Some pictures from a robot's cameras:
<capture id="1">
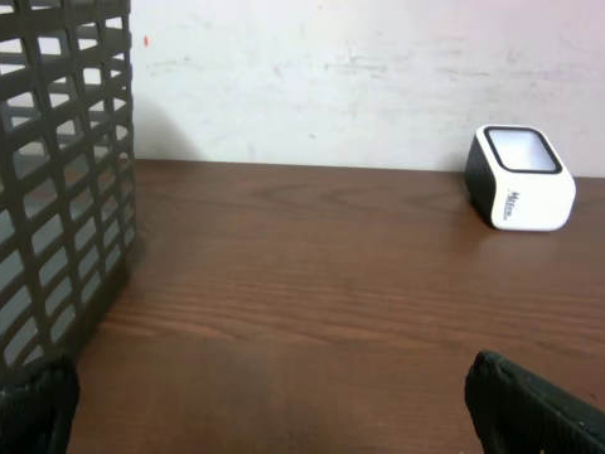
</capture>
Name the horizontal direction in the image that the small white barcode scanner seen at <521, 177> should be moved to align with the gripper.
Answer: Left
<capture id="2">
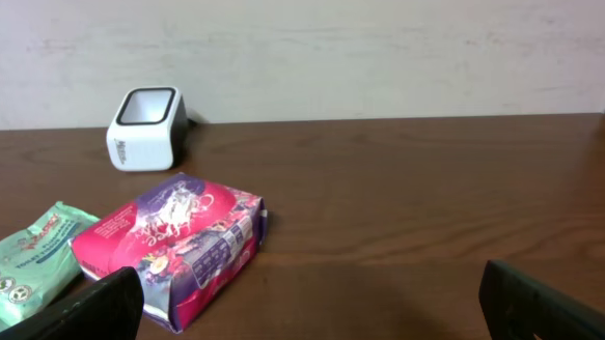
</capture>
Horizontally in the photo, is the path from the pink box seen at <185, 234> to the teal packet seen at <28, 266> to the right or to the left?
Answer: Left
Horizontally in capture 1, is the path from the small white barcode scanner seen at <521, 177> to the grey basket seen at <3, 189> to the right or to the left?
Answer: Left
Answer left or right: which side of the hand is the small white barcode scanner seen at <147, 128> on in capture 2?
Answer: Left
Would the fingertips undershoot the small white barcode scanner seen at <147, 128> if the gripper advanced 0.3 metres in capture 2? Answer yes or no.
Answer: Yes
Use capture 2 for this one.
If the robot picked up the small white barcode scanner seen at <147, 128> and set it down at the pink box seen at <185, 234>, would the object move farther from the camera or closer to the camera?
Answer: Closer
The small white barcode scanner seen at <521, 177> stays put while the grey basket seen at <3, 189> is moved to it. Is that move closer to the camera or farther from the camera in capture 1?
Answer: Farther
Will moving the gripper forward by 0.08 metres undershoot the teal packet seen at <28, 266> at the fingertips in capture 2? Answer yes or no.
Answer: Yes
